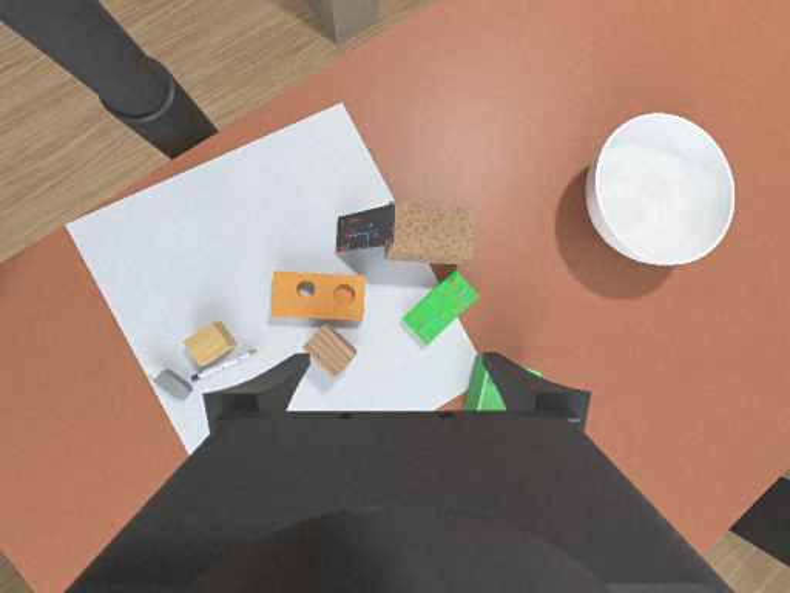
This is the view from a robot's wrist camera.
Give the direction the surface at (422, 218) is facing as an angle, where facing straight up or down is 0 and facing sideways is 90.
0 deg.
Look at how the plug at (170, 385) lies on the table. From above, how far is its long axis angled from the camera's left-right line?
38 deg.
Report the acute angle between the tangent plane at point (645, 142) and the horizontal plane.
47 deg.
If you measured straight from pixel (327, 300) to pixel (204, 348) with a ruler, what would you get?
157 mm.
